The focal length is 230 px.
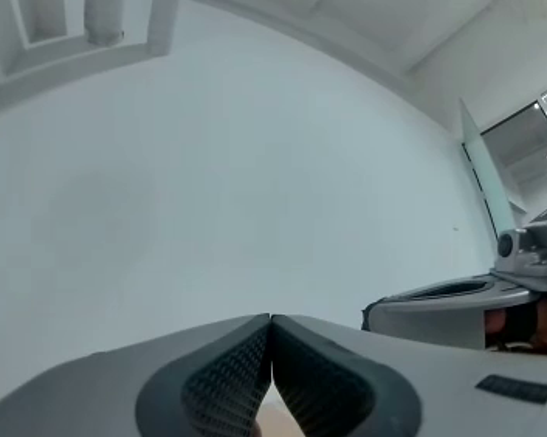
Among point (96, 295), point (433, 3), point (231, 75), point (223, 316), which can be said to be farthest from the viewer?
point (433, 3)

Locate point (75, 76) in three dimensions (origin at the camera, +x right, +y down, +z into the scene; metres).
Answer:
(-0.656, -0.444, 0.547)

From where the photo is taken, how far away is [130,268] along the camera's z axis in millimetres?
527

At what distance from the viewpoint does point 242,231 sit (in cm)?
69.4

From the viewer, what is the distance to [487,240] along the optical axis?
1725mm

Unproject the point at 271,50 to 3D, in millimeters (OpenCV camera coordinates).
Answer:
(-12, -871, 1034)

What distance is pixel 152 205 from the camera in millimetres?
591

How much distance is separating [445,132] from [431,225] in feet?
4.897

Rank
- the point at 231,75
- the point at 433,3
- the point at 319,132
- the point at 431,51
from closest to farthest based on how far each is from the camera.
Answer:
the point at 231,75 → the point at 319,132 → the point at 433,3 → the point at 431,51

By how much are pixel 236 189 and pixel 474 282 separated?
25.75 inches

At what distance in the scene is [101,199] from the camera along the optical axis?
1.741 feet

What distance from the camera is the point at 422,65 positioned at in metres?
2.339

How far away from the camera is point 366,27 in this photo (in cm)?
187.8

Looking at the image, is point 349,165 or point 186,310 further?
point 349,165

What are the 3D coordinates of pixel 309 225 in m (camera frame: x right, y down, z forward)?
(0.125, 0.026, 0.818)

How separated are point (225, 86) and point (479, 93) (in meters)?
2.706

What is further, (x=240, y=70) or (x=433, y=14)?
(x=433, y=14)

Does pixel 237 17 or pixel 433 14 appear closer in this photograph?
pixel 237 17

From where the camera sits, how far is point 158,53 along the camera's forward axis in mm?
712

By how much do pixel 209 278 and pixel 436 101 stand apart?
3.104 metres

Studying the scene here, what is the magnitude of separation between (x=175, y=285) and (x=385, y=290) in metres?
0.793

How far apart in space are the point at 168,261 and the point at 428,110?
285.4 cm

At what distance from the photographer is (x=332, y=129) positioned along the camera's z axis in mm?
1049
